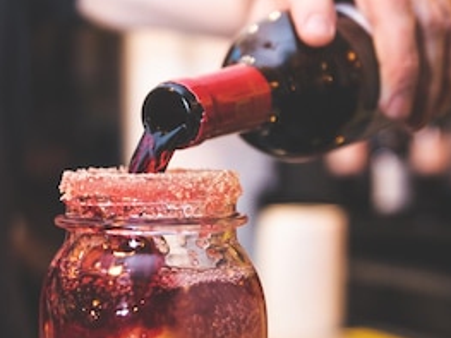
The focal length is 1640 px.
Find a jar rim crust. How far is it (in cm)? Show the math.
Position in the image: (150, 196)
Endpoints: (60, 194), (239, 196)
Span in the image = √((239 − 60)² + (196 − 194)²) = 179 px
Real span ≈ 6.8 cm
Depth = focal length × real span ÷ span in the image = 1640 × 6.8 ÷ 179 = 62.3 cm
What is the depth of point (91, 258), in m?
0.638
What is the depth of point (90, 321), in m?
0.625
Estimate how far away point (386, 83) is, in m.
0.758
